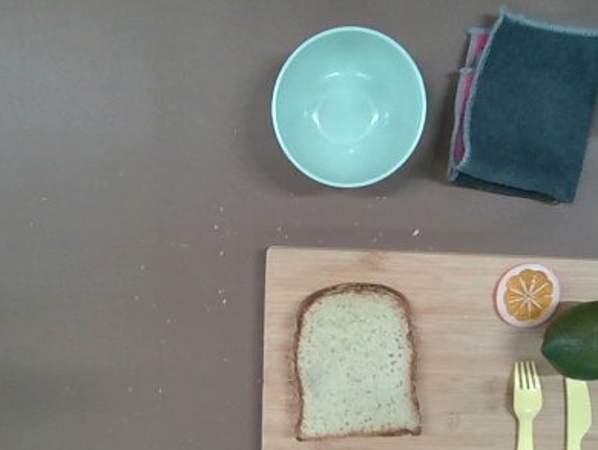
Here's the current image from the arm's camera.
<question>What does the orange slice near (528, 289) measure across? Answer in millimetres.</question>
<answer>Approximately 55 millimeters.</answer>
